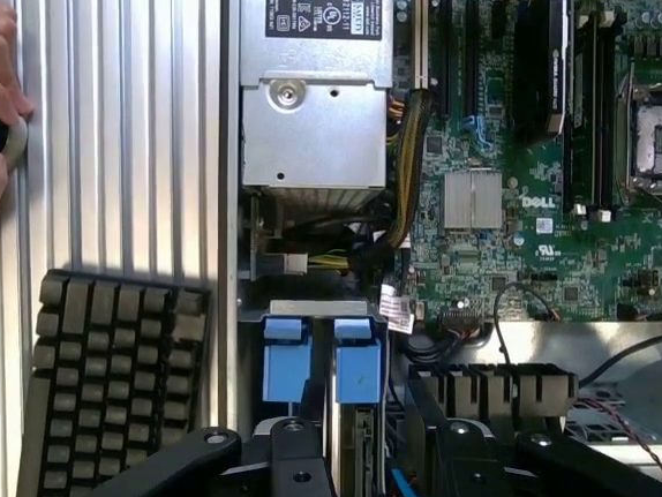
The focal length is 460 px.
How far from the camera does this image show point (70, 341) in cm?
33.0

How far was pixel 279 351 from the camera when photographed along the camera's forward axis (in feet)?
0.685

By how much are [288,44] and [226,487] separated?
17.3cm

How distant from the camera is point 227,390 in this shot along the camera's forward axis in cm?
19.3

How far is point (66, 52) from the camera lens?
14.23 inches

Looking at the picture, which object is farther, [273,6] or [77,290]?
[77,290]

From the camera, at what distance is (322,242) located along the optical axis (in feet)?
0.970

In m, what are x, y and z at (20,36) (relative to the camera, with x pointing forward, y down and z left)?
(0.360, -0.169, 0.247)

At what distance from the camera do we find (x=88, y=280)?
337 millimetres

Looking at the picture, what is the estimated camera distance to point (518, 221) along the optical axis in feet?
1.156

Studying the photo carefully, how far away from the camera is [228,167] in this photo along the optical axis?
19.3cm

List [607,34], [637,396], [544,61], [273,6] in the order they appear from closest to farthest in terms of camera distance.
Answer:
[273,6], [544,61], [637,396], [607,34]

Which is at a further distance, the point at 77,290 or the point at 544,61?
the point at 77,290

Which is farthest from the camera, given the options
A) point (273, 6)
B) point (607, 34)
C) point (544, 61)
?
point (607, 34)

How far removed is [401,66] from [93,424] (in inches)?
13.94

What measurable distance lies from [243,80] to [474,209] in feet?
0.693

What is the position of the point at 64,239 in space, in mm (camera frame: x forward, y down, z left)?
(361, -7, 214)

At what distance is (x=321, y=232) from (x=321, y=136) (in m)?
0.086

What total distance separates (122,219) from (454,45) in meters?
0.294

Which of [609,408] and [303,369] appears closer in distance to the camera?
[303,369]

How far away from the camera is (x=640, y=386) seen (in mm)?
306

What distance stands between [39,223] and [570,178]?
0.418 metres

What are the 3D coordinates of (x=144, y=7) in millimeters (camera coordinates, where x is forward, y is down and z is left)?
(363, -193, 149)
